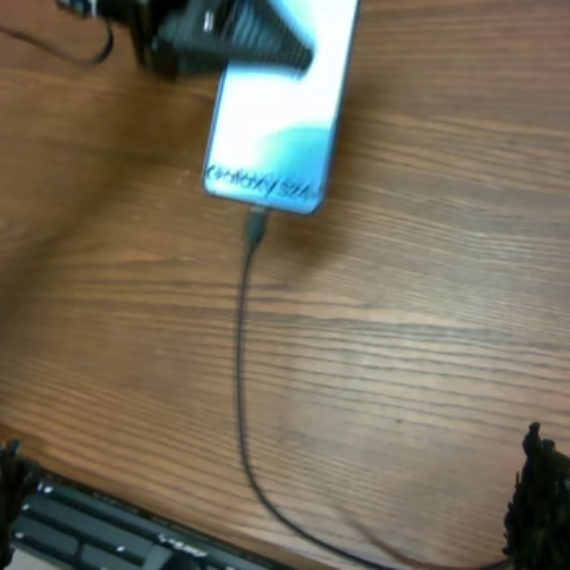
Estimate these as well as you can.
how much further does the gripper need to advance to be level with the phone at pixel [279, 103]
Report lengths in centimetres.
25.1 centimetres
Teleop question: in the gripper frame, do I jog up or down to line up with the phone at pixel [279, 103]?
up
